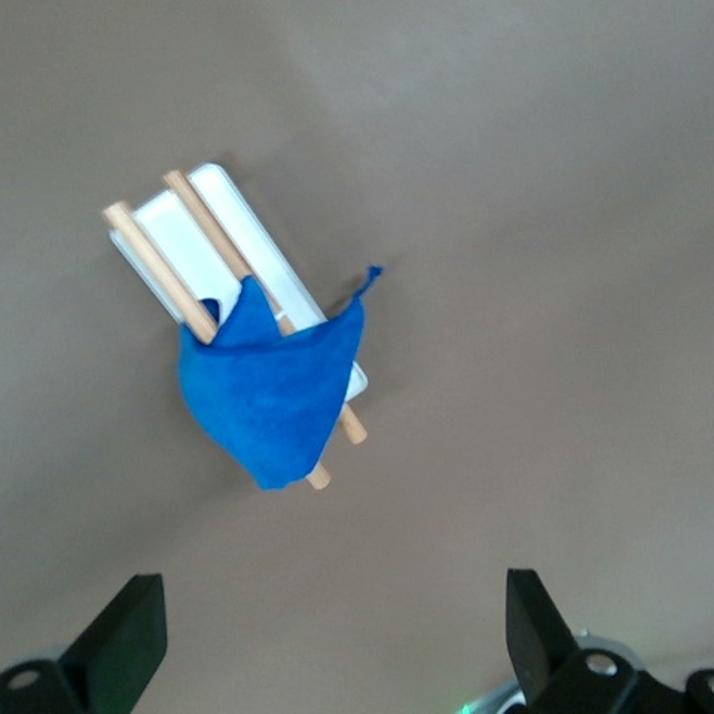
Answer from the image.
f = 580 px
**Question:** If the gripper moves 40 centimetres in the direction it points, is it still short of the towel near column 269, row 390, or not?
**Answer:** No

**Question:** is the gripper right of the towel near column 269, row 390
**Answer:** Yes

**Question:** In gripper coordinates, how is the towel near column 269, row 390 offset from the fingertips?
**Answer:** Left: 6.1 centimetres, up: 2.4 centimetres and forward: 22.7 centimetres

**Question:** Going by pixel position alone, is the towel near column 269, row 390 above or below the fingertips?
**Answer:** Above

